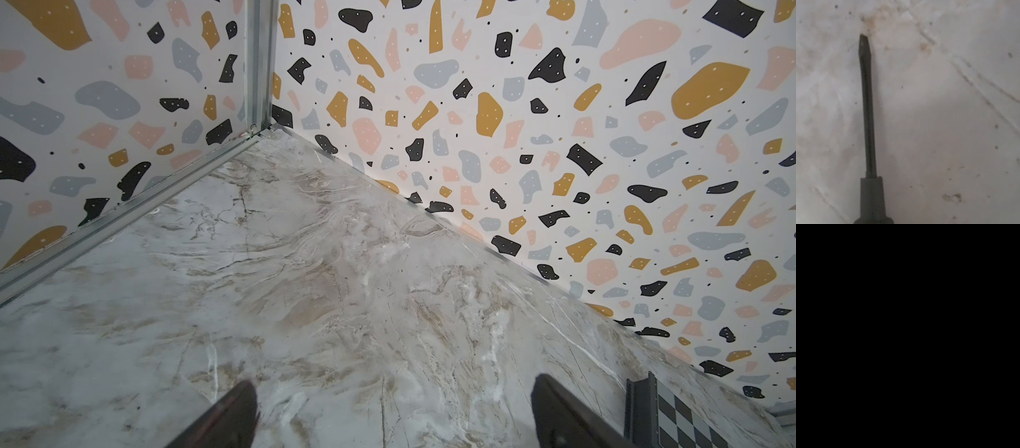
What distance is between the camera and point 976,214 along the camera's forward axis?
3.71 inches

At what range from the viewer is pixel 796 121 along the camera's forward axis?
3.61 inches

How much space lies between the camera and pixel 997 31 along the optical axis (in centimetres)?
10.2

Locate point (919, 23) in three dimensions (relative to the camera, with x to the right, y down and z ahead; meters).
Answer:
(0.004, -0.031, 0.100)

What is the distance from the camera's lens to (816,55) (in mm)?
95

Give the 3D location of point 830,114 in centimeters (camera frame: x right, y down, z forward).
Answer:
(-3.1, 0.1, 9.3)

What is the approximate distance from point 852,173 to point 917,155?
0.027m

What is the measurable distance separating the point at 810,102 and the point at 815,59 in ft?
0.053

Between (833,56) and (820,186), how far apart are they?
0.048 metres

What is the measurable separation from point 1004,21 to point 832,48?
67mm

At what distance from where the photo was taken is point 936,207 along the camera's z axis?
9.3cm

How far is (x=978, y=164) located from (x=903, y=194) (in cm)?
3.2

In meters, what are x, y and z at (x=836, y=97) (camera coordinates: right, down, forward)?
(-0.029, -0.005, 0.094)

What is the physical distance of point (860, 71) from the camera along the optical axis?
0.315 feet

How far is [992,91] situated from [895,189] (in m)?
0.052

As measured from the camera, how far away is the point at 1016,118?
100 mm

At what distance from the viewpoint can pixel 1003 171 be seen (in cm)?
9.7

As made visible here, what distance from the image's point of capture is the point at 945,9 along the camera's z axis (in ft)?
0.333
